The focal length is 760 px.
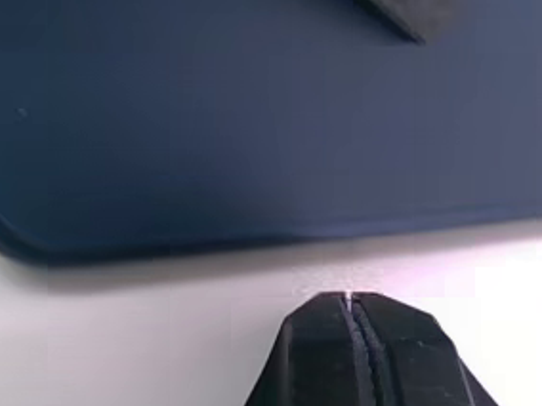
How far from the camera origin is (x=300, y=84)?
0.328 feet

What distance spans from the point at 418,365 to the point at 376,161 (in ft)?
0.134

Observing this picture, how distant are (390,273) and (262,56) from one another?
40mm

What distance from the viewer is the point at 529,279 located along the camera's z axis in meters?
0.123

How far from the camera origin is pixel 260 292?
107 millimetres

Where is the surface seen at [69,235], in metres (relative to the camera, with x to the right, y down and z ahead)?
(-0.024, 0.004, 0.092)

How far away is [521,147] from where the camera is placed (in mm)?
121

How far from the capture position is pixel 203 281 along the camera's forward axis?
10.5 centimetres

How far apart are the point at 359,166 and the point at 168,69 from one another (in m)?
0.030

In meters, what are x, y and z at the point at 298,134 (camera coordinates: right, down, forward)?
(0.004, -0.009, 0.100)

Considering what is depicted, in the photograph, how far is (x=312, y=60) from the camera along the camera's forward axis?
0.100 m

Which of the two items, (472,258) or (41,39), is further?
(472,258)

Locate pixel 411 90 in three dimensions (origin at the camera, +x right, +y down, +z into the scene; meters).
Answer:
(0.020, -0.016, 0.108)

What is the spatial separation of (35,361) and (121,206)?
0.024 metres

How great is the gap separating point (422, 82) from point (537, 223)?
0.123 feet

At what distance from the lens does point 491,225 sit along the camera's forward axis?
0.405 feet

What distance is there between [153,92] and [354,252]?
0.041 metres

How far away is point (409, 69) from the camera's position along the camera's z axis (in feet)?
0.352

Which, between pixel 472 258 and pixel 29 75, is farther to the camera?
pixel 472 258

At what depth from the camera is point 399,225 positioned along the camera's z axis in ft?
0.365
